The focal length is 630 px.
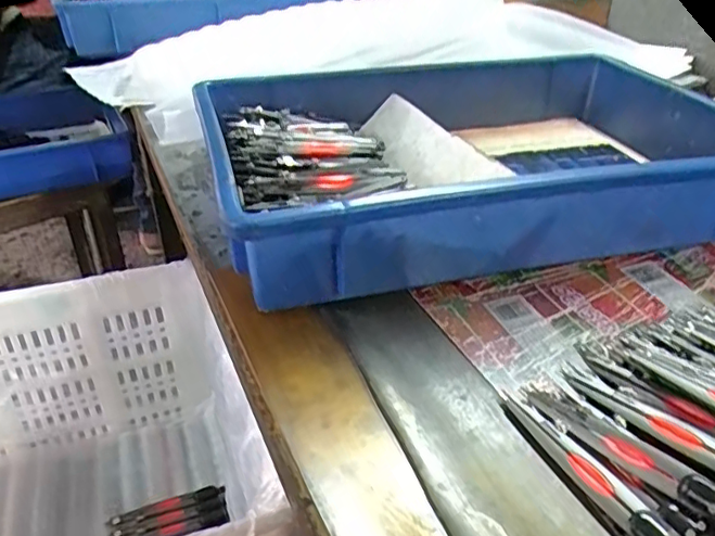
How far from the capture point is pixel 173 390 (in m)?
0.733

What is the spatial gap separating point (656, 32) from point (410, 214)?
0.577 metres

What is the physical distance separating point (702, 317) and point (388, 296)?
197 millimetres

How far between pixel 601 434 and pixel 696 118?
13.99 inches

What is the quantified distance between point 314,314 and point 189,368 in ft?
1.249

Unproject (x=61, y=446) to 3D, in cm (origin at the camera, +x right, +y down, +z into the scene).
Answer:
(-33.3, 20.1, 71.8)

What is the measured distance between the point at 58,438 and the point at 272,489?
396 mm

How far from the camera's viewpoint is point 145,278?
2.122 feet

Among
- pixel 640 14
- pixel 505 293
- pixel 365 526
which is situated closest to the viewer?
pixel 365 526

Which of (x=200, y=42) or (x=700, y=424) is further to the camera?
(x=200, y=42)

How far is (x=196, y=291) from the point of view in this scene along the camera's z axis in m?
0.682

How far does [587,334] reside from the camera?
383mm

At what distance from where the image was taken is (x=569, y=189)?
40.1 centimetres

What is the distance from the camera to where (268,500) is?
0.432 meters

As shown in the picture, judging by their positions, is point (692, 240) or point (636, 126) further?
point (636, 126)

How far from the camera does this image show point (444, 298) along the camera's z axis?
1.354 feet

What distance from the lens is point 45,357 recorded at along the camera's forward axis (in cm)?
65.3

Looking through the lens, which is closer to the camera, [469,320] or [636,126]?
[469,320]

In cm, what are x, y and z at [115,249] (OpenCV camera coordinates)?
(-42.0, -3.3, 110.5)

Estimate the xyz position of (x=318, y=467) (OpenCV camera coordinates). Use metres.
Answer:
(-0.018, 0.094, 0.298)

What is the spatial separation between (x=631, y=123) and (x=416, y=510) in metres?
0.488

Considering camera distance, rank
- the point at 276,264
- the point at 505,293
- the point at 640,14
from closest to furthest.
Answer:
the point at 276,264 < the point at 505,293 < the point at 640,14

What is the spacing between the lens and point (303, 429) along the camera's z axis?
319 millimetres
